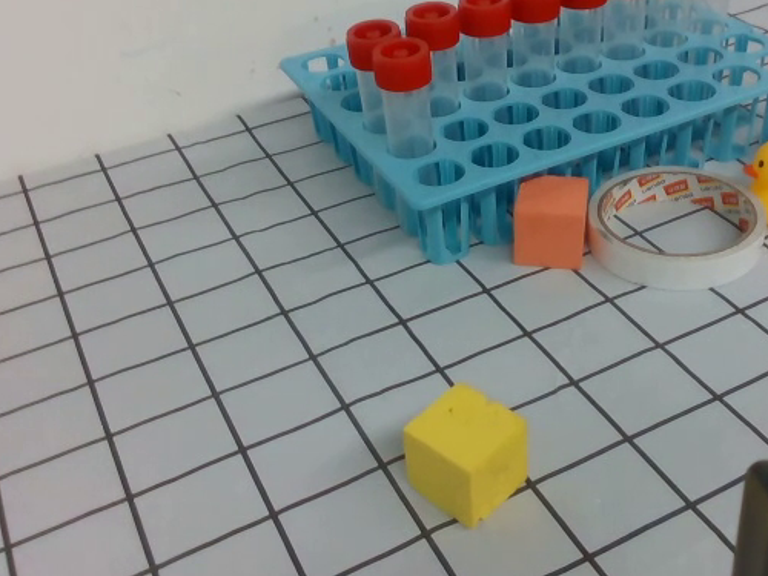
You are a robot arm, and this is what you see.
Which side edge of the image is the tape roll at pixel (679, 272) close to, right or left?
Options: left | right
right
Does moving the yellow block at pixel (464, 443) rightward, as the camera sees it, eat into the gap between it and the tape roll?
Options: no | yes
yes
To find the orange block at pixel (550, 205) in a copy of this photo rotated 180 degrees, should you look on the left or right?
Options: left | right
left
